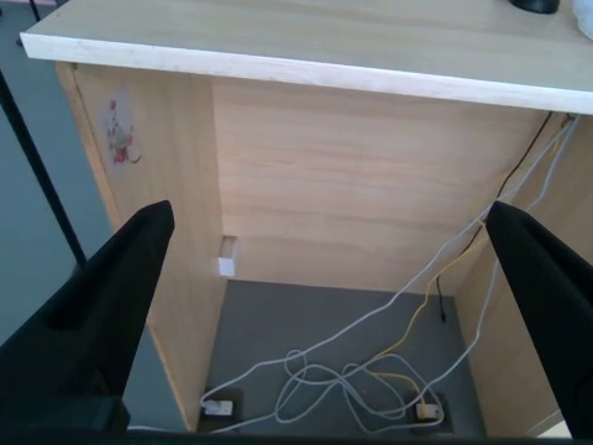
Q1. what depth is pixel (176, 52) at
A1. 260 millimetres

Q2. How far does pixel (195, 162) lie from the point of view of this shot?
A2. 766 millimetres

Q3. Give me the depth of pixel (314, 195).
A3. 1058 millimetres

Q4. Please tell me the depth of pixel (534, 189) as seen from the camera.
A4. 953 millimetres

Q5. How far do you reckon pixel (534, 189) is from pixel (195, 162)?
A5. 767 millimetres

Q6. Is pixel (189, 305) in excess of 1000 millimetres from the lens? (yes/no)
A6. No

